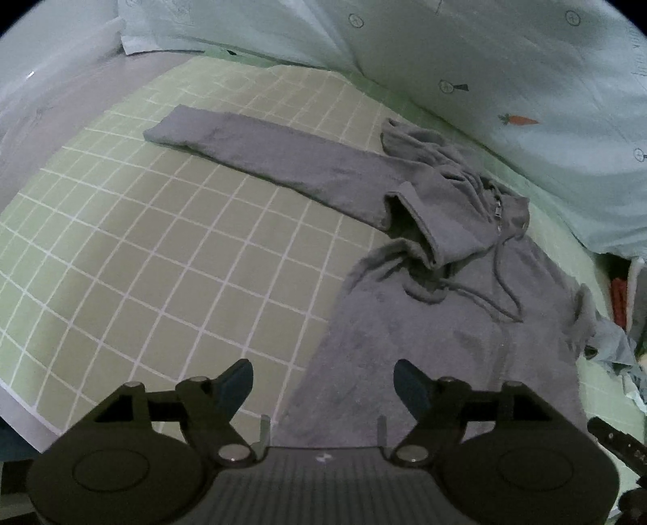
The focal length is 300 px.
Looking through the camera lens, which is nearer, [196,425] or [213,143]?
[196,425]

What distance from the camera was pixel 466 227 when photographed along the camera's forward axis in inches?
13.04

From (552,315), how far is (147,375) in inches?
18.39

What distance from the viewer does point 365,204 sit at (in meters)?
0.302

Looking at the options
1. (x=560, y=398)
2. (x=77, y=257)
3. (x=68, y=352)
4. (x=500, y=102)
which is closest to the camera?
(x=68, y=352)

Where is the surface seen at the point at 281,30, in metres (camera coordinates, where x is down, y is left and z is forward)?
(-0.468, 0.074, 0.401)

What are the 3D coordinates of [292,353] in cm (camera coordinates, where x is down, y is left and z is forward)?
(5.0, 2.2, 21.7)

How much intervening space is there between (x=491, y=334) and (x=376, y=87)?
1.552ft

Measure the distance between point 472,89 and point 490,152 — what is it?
154mm

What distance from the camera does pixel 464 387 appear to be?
0.294 feet

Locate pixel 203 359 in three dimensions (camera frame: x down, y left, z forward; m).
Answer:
(0.052, 0.083, 0.197)

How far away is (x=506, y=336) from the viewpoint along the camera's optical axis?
0.276 metres

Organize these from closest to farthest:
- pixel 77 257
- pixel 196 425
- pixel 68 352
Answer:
1. pixel 196 425
2. pixel 68 352
3. pixel 77 257

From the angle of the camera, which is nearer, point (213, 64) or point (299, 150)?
point (299, 150)

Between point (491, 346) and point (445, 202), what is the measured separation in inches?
7.13

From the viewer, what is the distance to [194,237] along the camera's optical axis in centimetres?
24.0

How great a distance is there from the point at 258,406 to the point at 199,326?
0.072 metres

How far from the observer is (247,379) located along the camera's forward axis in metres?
0.118

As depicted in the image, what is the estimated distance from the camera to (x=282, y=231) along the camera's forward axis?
0.871ft

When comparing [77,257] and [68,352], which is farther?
[77,257]

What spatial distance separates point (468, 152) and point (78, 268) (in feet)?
1.785

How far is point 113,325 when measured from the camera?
0.611ft

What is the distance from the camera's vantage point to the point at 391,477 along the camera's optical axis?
5.0 centimetres
